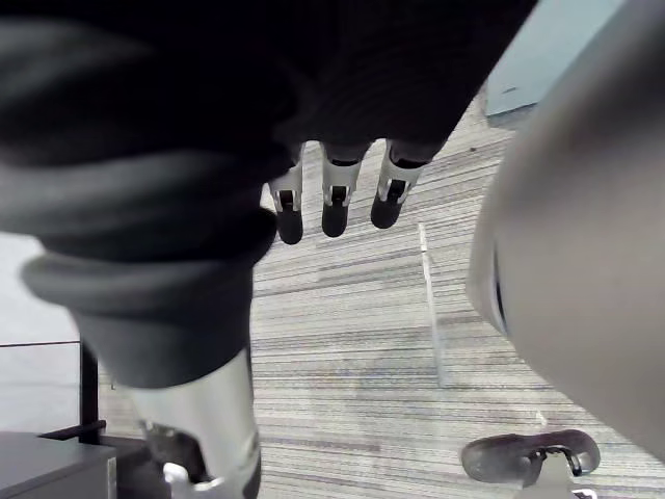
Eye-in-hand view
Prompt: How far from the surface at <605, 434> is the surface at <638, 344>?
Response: 52.3 centimeters

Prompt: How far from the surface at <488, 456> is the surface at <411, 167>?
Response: 53.1 centimeters

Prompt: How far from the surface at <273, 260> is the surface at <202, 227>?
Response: 66.8 centimeters

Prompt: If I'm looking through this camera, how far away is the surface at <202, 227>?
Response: 5.1 centimeters

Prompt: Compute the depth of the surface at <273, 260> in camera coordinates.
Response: 71.2 centimeters

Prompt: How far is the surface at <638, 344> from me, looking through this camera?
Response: 8.4 centimeters

